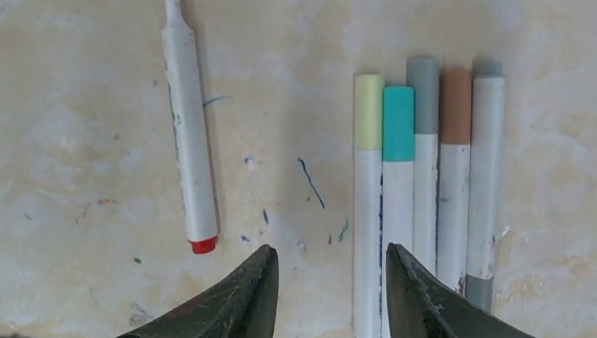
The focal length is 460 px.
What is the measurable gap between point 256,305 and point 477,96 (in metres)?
0.13

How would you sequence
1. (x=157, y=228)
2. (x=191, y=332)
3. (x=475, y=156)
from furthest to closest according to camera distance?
1. (x=157, y=228)
2. (x=475, y=156)
3. (x=191, y=332)

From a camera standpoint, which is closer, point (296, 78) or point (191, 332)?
point (191, 332)

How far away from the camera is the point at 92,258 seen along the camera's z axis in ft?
0.69

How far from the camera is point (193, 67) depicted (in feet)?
0.63

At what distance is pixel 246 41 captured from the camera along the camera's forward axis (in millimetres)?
193

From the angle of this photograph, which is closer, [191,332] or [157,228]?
[191,332]

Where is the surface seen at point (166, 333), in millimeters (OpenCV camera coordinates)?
(-23, 28, 79)

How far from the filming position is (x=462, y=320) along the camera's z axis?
82mm

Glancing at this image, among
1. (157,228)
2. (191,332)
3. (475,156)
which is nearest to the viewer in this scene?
(191,332)

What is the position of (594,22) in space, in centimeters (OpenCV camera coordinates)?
(12.6, -6.3, 18.3)

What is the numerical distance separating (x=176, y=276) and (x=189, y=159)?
56mm

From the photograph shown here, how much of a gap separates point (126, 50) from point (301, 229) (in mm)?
104

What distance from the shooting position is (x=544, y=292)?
0.20 metres

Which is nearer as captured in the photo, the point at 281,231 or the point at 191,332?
the point at 191,332

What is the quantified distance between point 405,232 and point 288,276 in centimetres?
5.7

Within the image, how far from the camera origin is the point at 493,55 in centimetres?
18.7

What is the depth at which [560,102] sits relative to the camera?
18.8 centimetres

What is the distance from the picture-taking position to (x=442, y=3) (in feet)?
0.61

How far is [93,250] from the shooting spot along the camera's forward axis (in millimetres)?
209

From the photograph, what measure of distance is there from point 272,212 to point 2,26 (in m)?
0.13

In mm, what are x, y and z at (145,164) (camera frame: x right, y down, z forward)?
(-65, -2, 203)

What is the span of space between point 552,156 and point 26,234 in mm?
235
